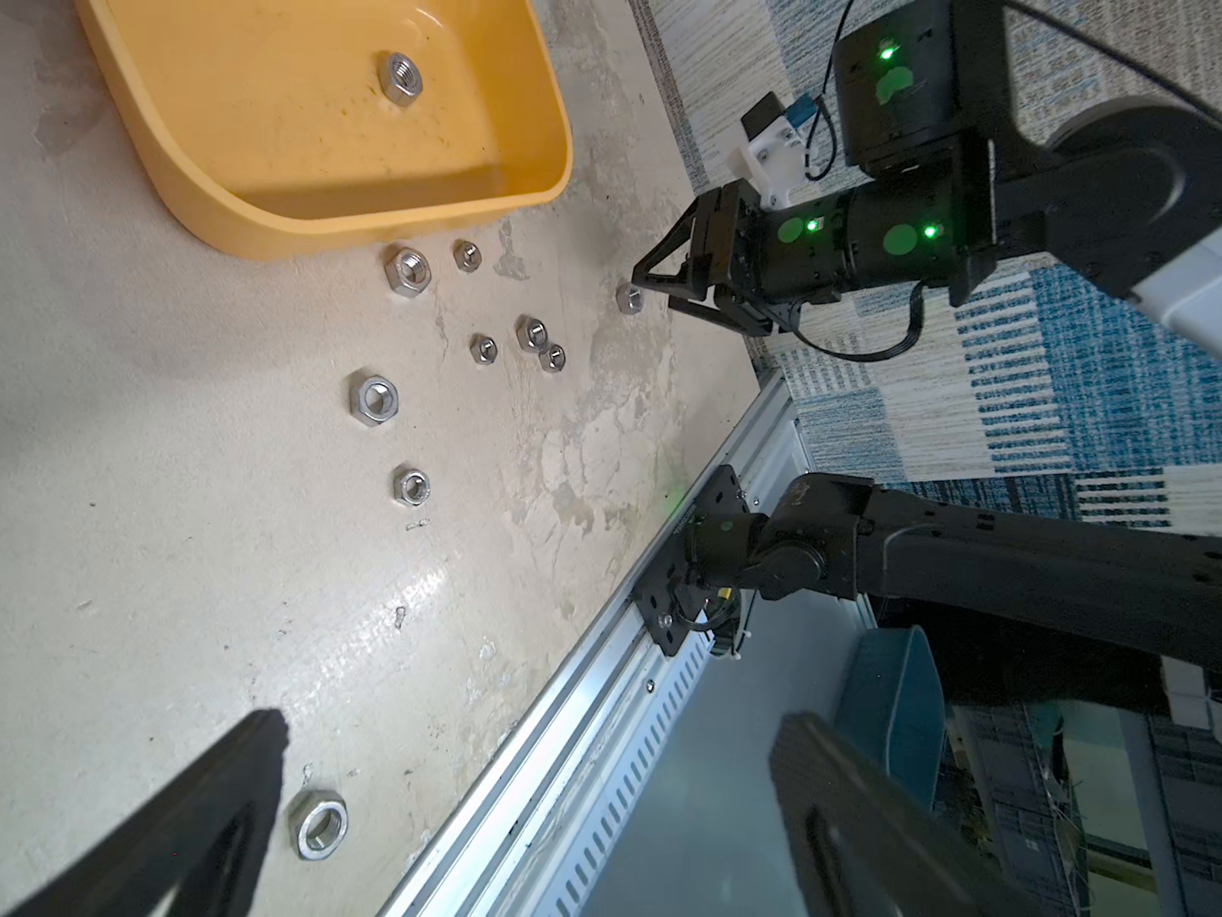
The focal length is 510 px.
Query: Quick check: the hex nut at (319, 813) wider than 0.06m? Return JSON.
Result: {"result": false}
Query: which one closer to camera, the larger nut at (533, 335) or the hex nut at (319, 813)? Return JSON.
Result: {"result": "hex nut"}
